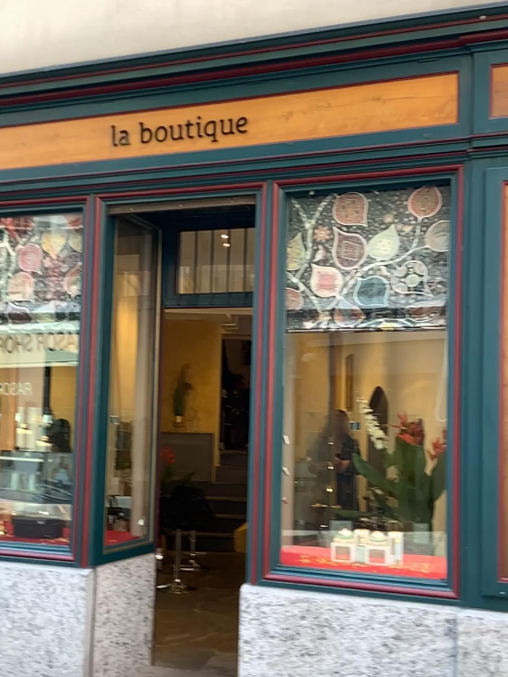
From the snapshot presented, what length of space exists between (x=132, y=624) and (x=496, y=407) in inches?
93.5

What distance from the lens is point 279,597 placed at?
4.08 metres

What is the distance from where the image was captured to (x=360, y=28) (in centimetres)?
417

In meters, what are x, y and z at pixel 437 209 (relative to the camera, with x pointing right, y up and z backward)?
(0.91, 0.64, -4.20)

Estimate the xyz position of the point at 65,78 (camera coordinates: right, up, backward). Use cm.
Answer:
(-106, 146, -468)

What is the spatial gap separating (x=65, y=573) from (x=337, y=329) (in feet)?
6.60

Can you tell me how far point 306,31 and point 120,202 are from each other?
1338mm

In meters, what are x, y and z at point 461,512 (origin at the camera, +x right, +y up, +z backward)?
(0.97, -0.81, -3.88)

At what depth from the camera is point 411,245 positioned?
426 centimetres

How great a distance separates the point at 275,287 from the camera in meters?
4.32

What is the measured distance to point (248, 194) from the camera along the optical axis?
4.45 meters

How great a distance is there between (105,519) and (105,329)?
1112mm

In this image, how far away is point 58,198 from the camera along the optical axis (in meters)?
4.80

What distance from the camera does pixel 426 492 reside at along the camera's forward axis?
197 inches

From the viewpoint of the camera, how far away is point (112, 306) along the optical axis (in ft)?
15.6

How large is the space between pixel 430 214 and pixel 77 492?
2.43m

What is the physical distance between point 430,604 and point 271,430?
113cm

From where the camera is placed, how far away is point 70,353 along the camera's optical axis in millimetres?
4877
